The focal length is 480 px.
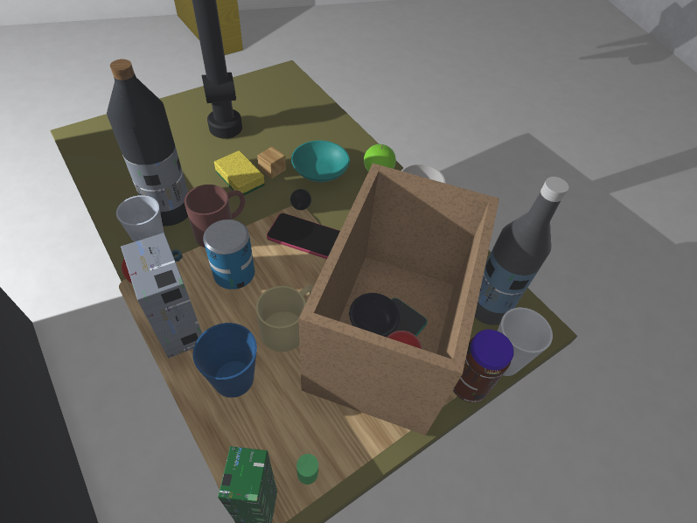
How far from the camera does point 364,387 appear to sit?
2.169 feet

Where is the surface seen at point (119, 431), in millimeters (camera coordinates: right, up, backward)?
(-610, -453, -1280)

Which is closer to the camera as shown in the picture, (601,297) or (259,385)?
(259,385)

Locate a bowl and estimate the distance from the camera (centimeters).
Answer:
(374, 314), 79.7 centimeters

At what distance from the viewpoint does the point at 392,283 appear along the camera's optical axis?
2.888 feet

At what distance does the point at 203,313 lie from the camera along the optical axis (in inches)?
32.33

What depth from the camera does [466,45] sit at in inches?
103.21

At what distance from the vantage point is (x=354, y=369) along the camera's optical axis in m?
0.629

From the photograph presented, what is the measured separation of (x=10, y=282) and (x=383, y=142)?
146.7cm

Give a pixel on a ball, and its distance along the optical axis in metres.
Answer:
(300,199), 0.948 metres

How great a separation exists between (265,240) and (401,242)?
0.874ft

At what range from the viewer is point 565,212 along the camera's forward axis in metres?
1.886

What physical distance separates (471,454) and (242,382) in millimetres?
855

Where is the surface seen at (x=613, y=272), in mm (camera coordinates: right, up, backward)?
(946, -39, -1720)

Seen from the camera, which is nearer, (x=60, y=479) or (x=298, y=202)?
(x=298, y=202)

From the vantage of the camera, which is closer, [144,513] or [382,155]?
[382,155]

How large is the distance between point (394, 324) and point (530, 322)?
211mm

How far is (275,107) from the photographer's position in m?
1.183

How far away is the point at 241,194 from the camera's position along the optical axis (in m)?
0.901

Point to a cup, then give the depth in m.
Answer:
(140,213), 0.872 m
